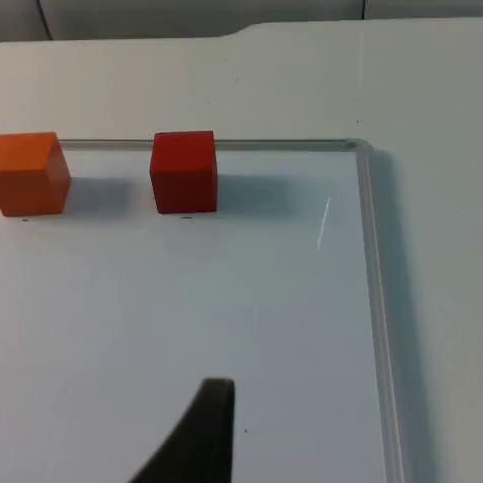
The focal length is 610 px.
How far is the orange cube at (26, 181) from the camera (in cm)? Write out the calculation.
Physical size ≈ 6.6 cm
Endpoints: (24, 134), (28, 214)
Apparent size = √((28 - 24)² + (214 - 134)²) = 80 px
Depth = focal length · physical size / apparent size = 610 · 6.6 / 80 = 50.3 cm
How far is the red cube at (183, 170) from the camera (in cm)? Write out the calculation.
Physical size ≈ 6.7 cm
Endpoints: (182, 132), (185, 212)
Apparent size = √((185 - 182)² + (212 - 132)²) = 80 px
Depth = focal length · physical size / apparent size = 610 · 6.7 / 80 = 51.1 cm
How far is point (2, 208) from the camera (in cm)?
51.5
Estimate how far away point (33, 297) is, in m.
0.469
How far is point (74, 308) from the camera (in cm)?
46.0
